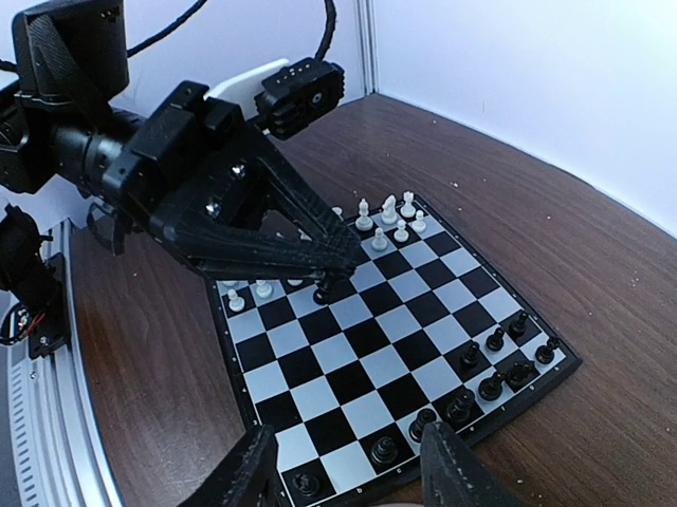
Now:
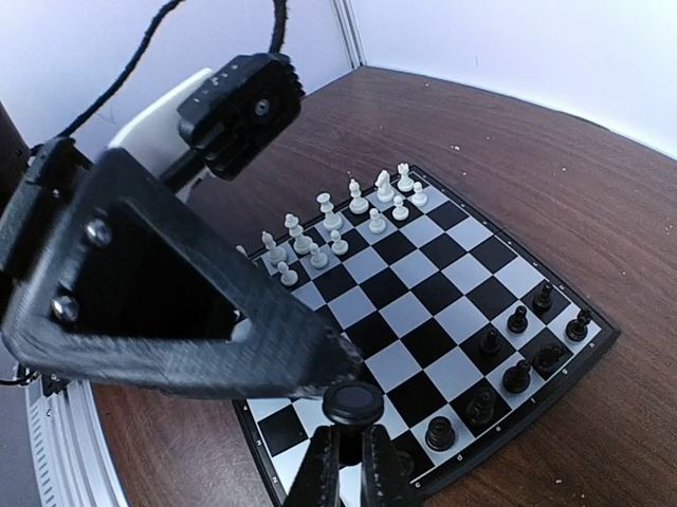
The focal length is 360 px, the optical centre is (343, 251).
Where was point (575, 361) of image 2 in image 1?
[541, 380]
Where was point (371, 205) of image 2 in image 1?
[375, 225]
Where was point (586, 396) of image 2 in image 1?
[548, 412]
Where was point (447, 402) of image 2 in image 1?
[430, 402]
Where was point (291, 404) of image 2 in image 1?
[289, 390]
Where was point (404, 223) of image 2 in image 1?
[403, 245]
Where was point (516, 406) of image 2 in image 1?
[488, 411]
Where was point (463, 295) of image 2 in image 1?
[450, 313]
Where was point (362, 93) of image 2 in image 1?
[372, 119]
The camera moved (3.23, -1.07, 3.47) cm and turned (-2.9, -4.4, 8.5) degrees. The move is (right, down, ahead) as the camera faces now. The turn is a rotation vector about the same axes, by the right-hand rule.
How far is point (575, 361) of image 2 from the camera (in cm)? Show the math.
Match in image 1: (541, 380)
Lens distortion: too large to triangulate
Depth ≈ 21.2 cm
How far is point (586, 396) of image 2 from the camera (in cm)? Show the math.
Match in image 1: (548, 412)
Lens distortion: too large to triangulate
Depth ≈ 20.6 cm
